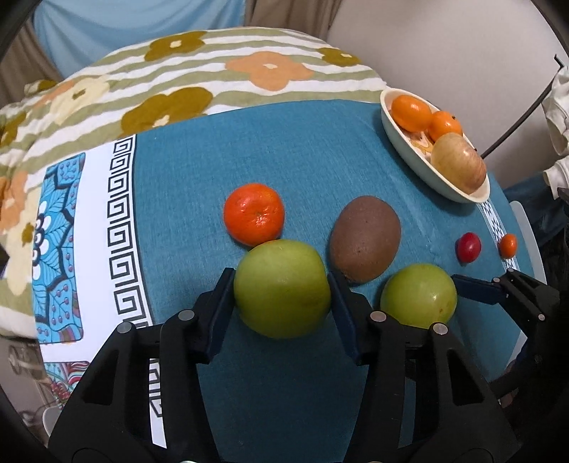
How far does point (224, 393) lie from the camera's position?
0.097m

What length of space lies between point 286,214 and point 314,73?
698mm

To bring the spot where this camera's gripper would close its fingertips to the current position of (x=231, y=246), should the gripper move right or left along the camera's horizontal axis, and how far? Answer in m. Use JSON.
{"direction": "left", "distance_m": 0.034}

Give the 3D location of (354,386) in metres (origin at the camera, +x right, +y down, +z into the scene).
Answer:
(0.048, 0.113, 0.110)

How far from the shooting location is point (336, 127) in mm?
220

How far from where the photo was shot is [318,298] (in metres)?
0.095

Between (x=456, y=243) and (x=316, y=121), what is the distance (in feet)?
0.668

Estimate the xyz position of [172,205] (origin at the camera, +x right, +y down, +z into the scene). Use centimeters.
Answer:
(-8.1, -0.9, 14.7)

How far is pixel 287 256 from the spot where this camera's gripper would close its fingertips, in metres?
0.038

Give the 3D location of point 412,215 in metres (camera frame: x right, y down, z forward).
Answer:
(0.124, -0.003, 0.183)

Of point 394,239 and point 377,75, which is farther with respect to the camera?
point 377,75

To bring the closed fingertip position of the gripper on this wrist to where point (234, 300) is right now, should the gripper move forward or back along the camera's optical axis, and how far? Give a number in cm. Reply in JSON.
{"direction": "back", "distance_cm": 3.1}

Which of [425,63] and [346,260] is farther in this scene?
[425,63]

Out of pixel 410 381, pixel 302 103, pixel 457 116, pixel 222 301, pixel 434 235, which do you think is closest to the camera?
pixel 222 301

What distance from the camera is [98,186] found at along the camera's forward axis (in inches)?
5.46

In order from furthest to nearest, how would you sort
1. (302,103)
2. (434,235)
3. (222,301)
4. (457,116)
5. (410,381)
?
1. (457,116)
2. (302,103)
3. (434,235)
4. (410,381)
5. (222,301)

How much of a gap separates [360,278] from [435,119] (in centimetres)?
25.9

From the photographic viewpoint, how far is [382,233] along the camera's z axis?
127mm

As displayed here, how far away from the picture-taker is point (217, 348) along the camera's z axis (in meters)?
0.071

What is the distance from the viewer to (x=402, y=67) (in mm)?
724

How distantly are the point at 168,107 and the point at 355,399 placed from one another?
0.622 meters

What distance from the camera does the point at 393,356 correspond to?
5.3 cm

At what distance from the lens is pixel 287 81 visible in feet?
1.913

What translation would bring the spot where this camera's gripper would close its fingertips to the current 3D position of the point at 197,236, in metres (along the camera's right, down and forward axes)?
(-0.058, -0.023, 0.010)

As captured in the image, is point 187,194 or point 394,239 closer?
point 394,239

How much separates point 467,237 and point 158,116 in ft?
2.039
